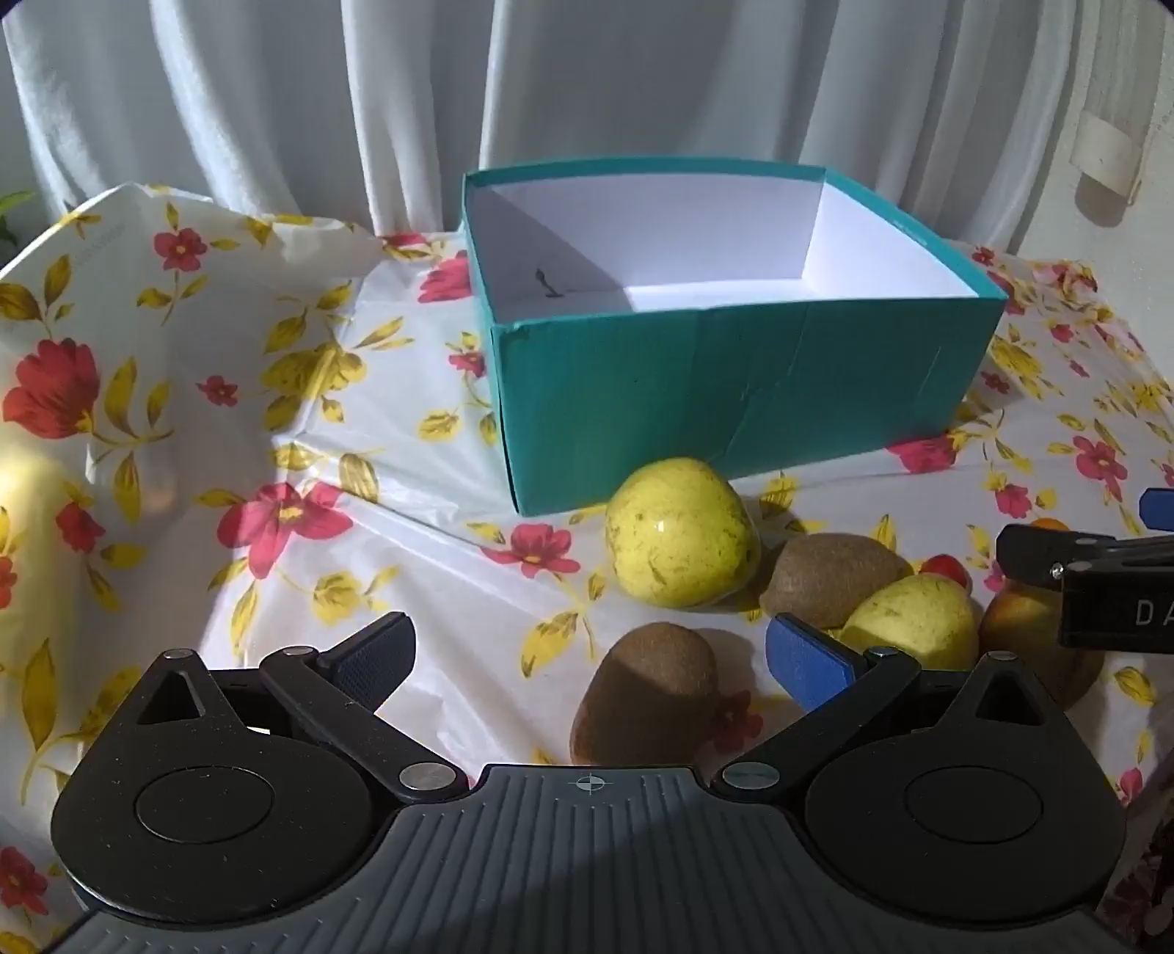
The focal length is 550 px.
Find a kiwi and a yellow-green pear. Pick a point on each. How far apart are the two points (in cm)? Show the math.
Kiwi: pixel (837, 577), depth ≈ 20.5 cm
Yellow-green pear: pixel (679, 533), depth ≈ 19.6 cm
Gap in the image plane ≈ 7.1 cm
Depth gap = 20.5 - 19.6 = 0.9 cm
Total distance = √(gap in the image plane² + depth gap²) = √(7.1² + 0.9²) = 7.2 cm
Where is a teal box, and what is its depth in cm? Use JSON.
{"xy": [734, 382], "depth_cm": 22.8}
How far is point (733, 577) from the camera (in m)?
0.20
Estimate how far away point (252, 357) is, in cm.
32.7
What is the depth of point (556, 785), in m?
0.06
